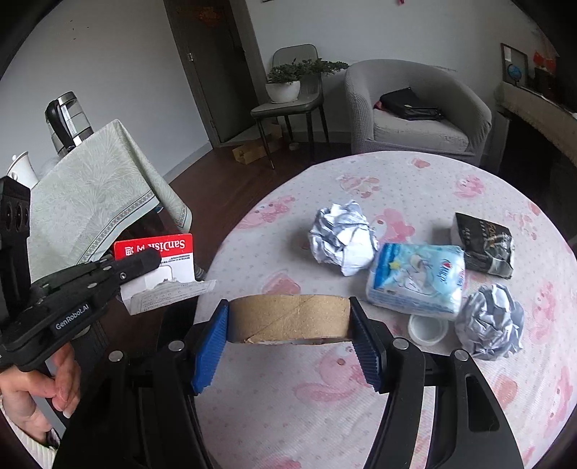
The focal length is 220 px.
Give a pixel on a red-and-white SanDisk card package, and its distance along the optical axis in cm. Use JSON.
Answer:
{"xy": [180, 264], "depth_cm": 17.0}

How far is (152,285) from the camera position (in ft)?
0.480

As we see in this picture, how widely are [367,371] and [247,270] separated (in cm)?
15.2

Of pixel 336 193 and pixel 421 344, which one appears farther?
pixel 336 193

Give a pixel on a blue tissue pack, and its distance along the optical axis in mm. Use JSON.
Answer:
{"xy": [418, 279], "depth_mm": 135}

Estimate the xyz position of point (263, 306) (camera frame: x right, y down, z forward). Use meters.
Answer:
(-0.011, 0.029, 0.097)

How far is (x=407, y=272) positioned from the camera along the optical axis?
14.3 cm

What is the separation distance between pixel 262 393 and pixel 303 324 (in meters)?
0.081

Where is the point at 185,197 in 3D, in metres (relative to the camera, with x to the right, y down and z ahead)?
(-0.759, -0.343, 1.501)

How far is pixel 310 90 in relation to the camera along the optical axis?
3.971 ft

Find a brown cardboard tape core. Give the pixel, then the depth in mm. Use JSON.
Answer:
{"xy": [289, 317], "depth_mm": 93}

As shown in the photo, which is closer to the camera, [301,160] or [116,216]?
[116,216]

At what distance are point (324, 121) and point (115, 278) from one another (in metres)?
1.618

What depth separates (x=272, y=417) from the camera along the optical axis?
11.3 cm

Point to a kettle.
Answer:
(67, 119)

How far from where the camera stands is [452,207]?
0.679ft

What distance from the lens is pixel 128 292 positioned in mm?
127

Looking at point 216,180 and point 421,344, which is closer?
point 421,344

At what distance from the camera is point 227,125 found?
2181 millimetres

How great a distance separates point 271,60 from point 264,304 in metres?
1.809

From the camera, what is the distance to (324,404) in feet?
0.375

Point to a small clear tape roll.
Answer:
(427, 330)

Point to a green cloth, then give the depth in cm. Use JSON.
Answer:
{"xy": [101, 187], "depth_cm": 40.8}
